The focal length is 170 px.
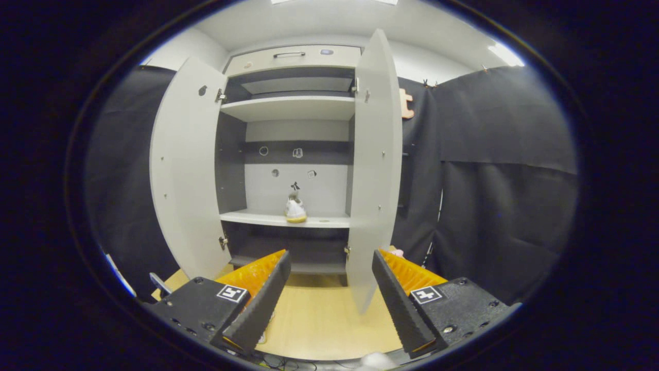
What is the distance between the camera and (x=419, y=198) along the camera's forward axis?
42.28 inches

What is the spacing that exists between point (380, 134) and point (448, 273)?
52.40 inches

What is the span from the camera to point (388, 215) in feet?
0.791

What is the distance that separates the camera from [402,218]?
1.106 meters

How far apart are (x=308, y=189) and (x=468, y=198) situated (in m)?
0.995

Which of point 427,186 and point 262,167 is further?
point 427,186

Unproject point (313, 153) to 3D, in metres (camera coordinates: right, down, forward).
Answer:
(-0.081, -0.190, 0.746)

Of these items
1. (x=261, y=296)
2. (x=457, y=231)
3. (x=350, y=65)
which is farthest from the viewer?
(x=457, y=231)

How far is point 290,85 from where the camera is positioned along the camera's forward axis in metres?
0.587

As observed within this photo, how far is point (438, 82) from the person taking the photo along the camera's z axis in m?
0.846

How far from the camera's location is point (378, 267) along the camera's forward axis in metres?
0.125

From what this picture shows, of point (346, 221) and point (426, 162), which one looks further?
point (426, 162)

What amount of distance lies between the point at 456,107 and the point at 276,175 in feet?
4.128

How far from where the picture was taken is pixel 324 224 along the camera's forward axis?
0.521 metres

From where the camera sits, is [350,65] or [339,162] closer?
[350,65]

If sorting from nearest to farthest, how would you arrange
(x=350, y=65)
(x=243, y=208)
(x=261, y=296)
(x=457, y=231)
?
(x=261, y=296), (x=350, y=65), (x=243, y=208), (x=457, y=231)

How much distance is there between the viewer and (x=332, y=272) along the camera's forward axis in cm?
50.8

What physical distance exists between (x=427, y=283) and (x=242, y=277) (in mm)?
125

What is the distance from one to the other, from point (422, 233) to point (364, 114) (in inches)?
45.49

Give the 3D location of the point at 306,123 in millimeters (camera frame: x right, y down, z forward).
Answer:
(-115, -352, 720)

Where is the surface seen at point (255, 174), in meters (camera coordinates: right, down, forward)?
(-0.369, -0.080, 0.747)

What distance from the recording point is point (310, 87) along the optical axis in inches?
24.58

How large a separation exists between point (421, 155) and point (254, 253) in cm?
120.5
